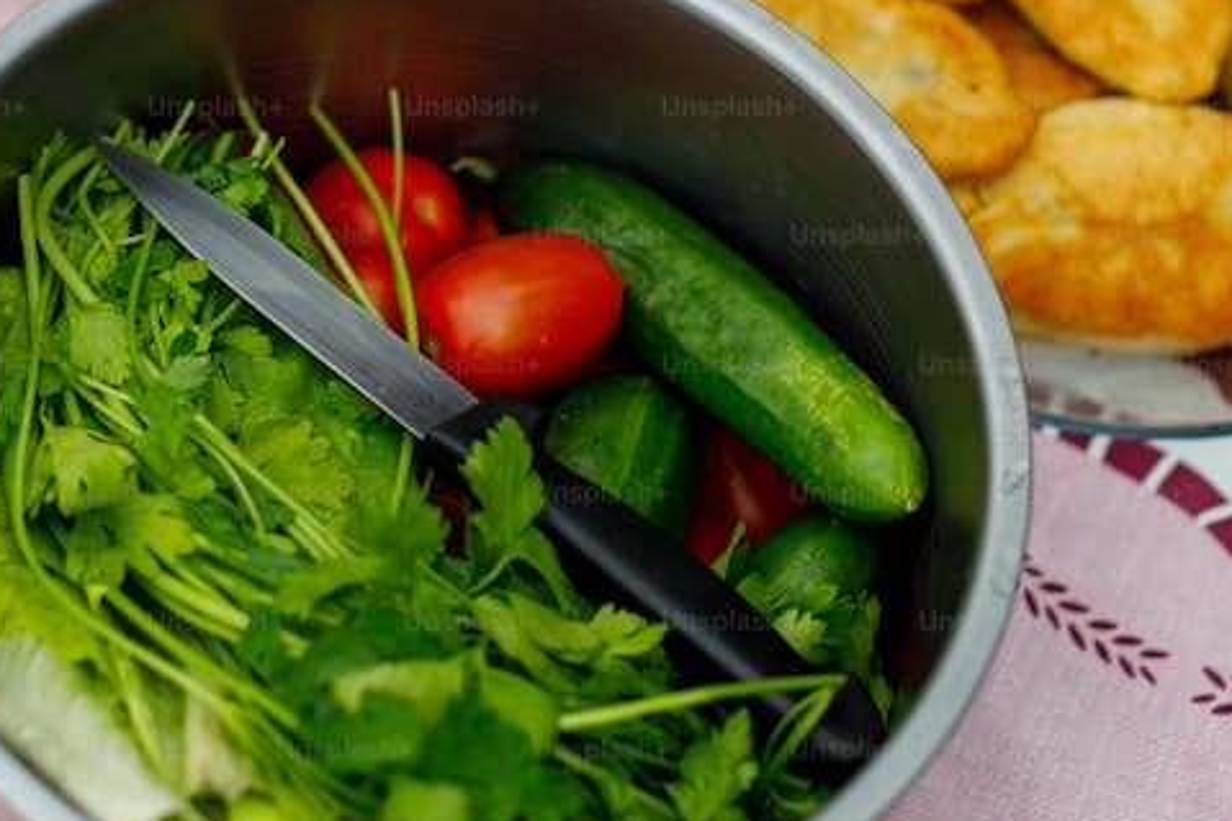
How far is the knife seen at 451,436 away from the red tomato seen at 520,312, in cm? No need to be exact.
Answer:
4 centimetres.
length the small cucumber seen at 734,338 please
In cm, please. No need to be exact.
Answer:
11 centimetres.
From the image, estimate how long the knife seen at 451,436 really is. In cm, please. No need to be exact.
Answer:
19 centimetres.
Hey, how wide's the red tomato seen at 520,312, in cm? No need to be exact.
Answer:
4 centimetres.
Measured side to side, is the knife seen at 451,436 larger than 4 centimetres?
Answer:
No.
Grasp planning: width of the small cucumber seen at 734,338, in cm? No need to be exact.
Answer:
3 centimetres.
